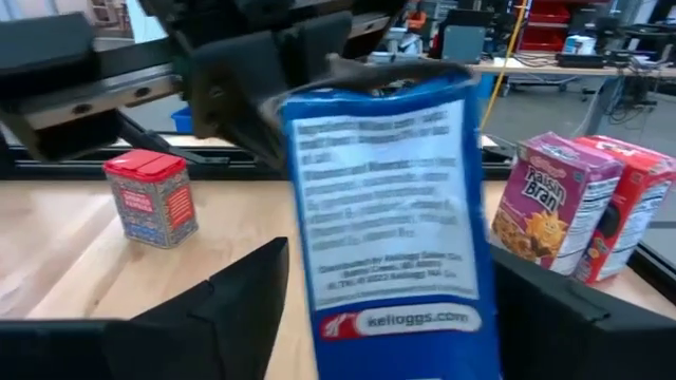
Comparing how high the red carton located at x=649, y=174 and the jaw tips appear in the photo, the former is higher.
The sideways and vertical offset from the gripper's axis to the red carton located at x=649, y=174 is 22 cm right and 2 cm down.
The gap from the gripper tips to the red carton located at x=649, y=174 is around 27 cm.
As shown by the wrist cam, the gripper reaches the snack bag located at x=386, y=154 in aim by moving up.
